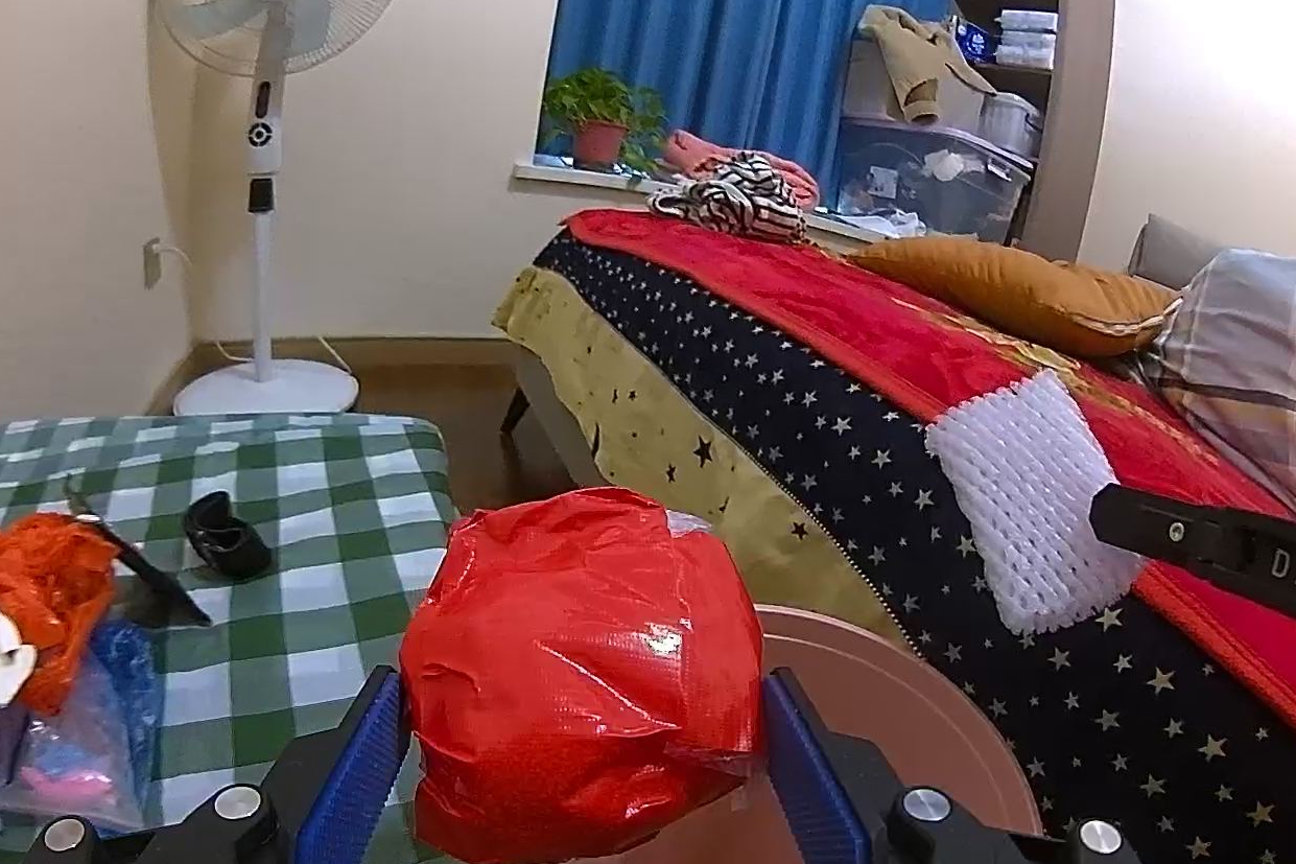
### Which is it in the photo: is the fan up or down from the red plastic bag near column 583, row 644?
up

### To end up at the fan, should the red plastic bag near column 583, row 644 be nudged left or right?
left

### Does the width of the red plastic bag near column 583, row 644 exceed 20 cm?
No

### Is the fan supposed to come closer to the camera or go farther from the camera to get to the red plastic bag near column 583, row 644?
closer

